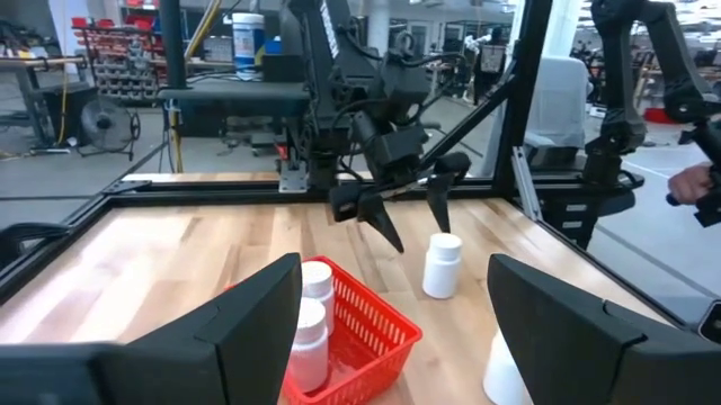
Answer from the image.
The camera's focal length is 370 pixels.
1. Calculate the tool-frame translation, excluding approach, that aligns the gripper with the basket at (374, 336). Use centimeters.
0.1 centimeters to the left, 17.3 centimeters down
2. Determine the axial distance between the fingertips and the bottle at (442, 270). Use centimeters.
26.9 centimeters
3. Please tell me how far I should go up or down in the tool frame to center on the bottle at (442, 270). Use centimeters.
15.5 centimeters down
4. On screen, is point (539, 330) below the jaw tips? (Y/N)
Y
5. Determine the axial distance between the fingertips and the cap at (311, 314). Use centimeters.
14.3 centimeters
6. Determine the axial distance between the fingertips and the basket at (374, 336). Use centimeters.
17.8 centimeters
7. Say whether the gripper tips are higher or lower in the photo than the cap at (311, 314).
higher
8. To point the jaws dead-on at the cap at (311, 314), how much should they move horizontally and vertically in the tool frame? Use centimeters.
5.2 centimeters to the left, 12.2 centimeters down
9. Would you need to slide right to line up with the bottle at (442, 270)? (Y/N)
Y
